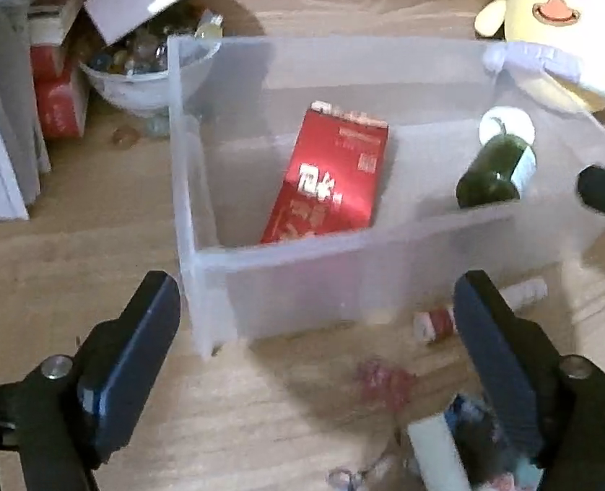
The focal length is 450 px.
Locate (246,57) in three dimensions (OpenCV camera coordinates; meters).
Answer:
(-0.035, -0.113, 0.250)

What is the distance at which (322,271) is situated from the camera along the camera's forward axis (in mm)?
169

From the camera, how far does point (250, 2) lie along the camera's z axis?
12.97 inches

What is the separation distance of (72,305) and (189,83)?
0.490 feet

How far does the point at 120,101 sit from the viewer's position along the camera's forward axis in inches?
10.67

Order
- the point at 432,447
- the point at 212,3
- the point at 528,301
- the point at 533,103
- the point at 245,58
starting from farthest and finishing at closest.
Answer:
the point at 212,3
the point at 533,103
the point at 245,58
the point at 528,301
the point at 432,447

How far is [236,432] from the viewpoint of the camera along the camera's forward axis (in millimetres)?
181

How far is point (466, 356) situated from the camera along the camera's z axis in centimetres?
21.3

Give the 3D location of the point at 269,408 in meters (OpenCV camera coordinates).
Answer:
(-0.015, 0.074, 0.190)

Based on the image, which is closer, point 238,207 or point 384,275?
point 384,275

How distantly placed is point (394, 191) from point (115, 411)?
0.781 ft

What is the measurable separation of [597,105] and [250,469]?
0.389 meters

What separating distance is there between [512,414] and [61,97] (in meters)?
0.280

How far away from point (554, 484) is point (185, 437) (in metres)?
0.160

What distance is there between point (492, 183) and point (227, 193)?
157 mm

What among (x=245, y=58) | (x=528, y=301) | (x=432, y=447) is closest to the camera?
(x=432, y=447)

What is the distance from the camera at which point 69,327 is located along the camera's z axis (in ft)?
0.652

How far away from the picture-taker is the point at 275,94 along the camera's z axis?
27.8 centimetres

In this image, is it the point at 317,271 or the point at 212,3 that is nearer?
the point at 317,271

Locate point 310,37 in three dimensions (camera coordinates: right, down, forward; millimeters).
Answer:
(5, -127, 251)

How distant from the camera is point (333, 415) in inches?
7.49

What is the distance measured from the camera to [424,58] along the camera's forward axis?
11.20 inches

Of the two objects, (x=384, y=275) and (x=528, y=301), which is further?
(x=528, y=301)
